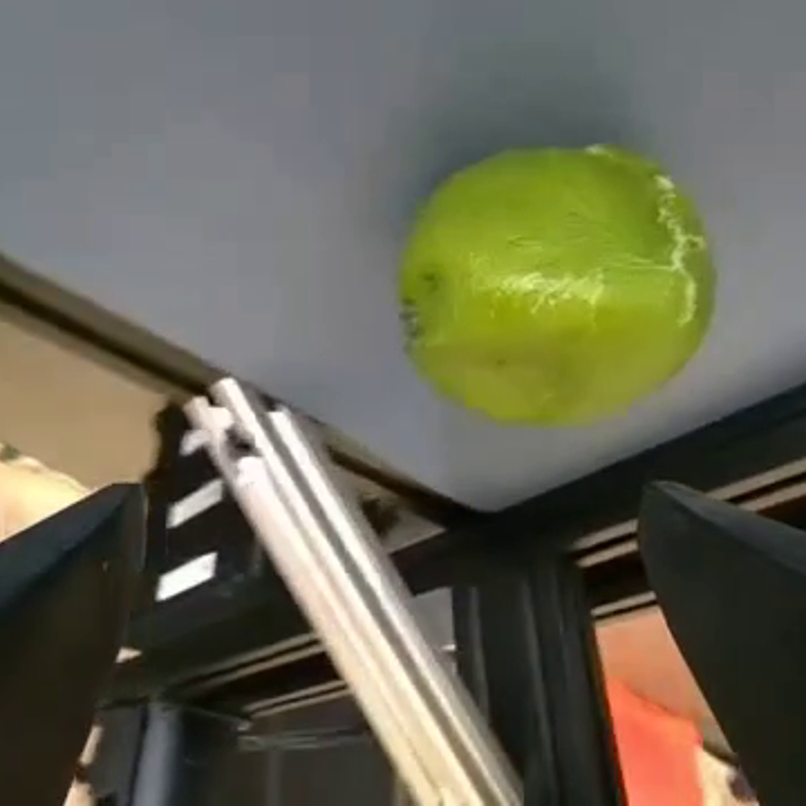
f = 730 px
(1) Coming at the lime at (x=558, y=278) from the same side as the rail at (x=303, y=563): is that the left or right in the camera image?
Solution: Left
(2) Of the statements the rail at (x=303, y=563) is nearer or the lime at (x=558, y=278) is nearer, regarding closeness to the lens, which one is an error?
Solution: The rail is nearer
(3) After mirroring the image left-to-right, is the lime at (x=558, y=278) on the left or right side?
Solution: Left
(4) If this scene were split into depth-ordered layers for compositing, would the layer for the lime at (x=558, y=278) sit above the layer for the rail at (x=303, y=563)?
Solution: Yes
